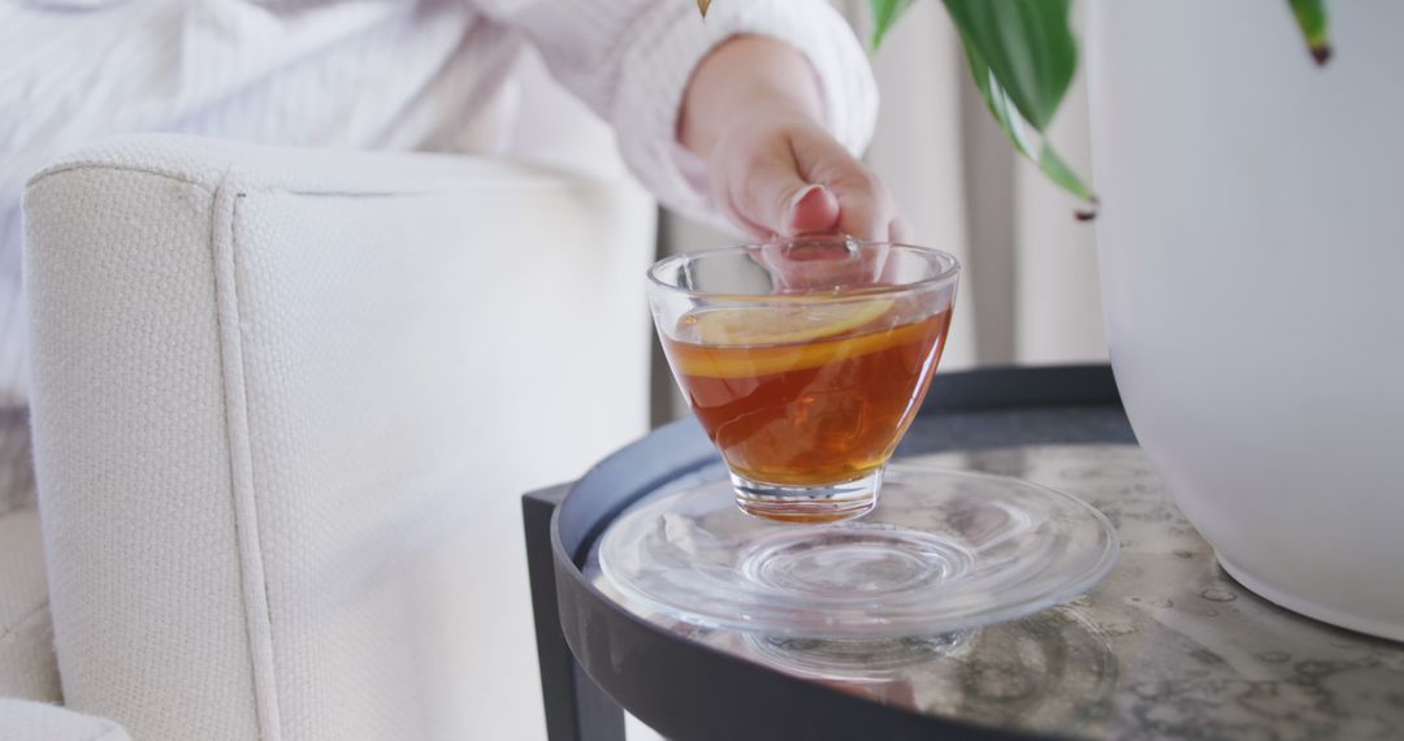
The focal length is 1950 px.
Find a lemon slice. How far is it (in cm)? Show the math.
Location: (783, 321)
Edges: (684, 328), (892, 304)
Size in the image = sqrt((892 - 684)^2 + (328 - 304)^2) = 209 px
True size: about 5.6 cm
Depth = focal length * true size / size in the image = 1950 * 5.6 / 209 = 52.2 cm
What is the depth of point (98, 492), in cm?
57.5
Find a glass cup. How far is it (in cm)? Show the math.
Location: (806, 363)
Edges: (770, 516), (835, 235)
Size in the image = sqrt((835 - 770)^2 + (516 - 235)^2) = 288 px
True size: about 7.9 cm
Depth = focal length * true size / size in the image = 1950 * 7.9 / 288 = 53.5 cm
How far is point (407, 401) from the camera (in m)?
0.64
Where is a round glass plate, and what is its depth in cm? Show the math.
Location: (861, 560)
Edges: (599, 564), (1113, 547)
Size in the image = sqrt((1113 - 599)^2 + (564 - 547)^2) = 514 px
True size: about 14.2 cm
Depth = focal length * true size / size in the image = 1950 * 14.2 / 514 = 53.9 cm
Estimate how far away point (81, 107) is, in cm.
67.6
